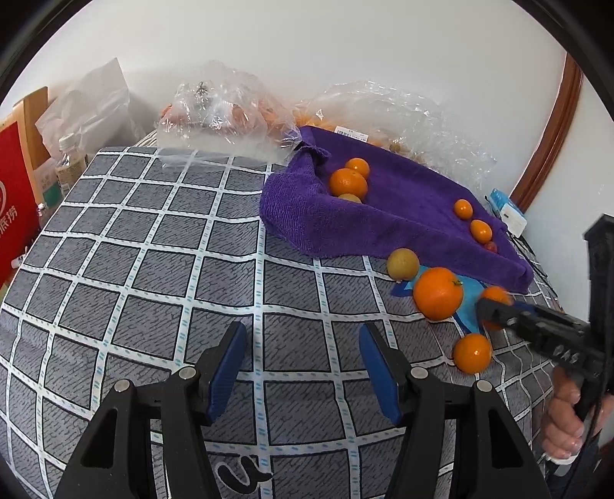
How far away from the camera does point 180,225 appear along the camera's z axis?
15.8cm

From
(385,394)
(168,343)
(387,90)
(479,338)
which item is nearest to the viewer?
(385,394)

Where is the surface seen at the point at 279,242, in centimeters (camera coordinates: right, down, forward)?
(-1.8, -1.7, 17.1)

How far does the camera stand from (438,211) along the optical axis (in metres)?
0.30

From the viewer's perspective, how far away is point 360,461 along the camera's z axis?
0.08m

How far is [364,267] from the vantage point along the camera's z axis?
18.1cm

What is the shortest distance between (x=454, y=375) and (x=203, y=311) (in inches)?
6.76

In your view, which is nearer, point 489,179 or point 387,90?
point 387,90

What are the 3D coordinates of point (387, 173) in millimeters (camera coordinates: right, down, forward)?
(128, -142, 325)

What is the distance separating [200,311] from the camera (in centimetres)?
12.2

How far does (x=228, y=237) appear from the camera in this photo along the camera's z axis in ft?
0.54

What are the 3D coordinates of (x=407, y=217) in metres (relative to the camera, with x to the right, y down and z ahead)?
(0.120, -0.057, 0.250)

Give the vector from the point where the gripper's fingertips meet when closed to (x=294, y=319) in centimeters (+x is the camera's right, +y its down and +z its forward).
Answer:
(-0.5, -0.4, 0.3)

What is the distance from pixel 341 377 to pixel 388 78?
0.52 meters

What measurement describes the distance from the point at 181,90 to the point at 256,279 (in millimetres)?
307

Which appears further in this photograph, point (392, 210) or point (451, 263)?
point (392, 210)

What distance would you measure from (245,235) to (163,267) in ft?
0.21

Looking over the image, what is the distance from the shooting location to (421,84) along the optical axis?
0.34 meters

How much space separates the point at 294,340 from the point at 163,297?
3.14 inches

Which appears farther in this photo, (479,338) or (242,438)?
(479,338)

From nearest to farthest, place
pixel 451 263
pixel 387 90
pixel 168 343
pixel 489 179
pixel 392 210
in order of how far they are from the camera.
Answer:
pixel 168 343 < pixel 451 263 < pixel 392 210 < pixel 387 90 < pixel 489 179

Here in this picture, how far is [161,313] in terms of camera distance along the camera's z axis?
0.11 m

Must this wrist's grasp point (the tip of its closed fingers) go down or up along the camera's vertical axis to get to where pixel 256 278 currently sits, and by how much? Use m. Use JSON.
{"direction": "up", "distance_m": 0.027}

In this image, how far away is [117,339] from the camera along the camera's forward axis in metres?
0.09

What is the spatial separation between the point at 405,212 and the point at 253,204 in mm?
175

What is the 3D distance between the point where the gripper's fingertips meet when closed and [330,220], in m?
0.07

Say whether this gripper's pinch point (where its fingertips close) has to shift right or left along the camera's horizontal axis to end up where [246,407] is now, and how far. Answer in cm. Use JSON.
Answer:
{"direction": "left", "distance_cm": 2.6}
